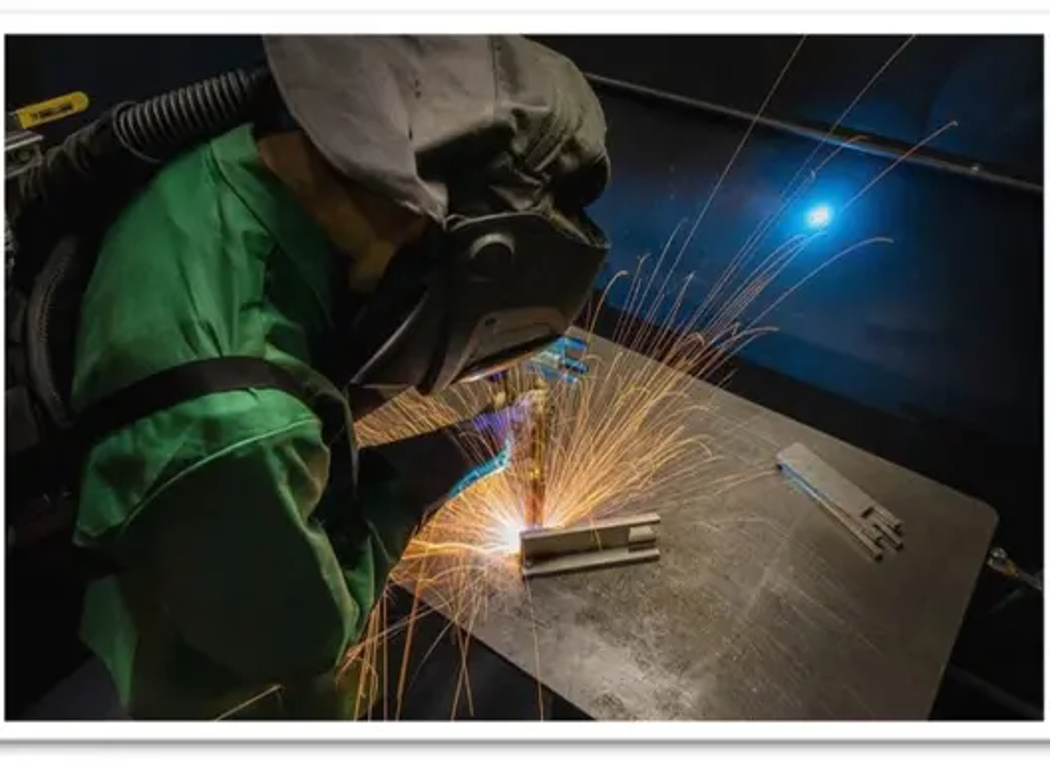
Operator: depth from camera for the jacket sleeve at (279, 550)
Robot: 1.62 metres
Operator: Determine the physical width of the welding helmet at (466, 184).
Robot: 0.26 metres
Operator: Tell me: the glove at (452, 456) or the powered respirator hose at (124, 158), which is nearer the camera?
Robot: the powered respirator hose
Operator: Longest side of the welding helmet at (466, 184) — how long?
Robot: 0.37 metres
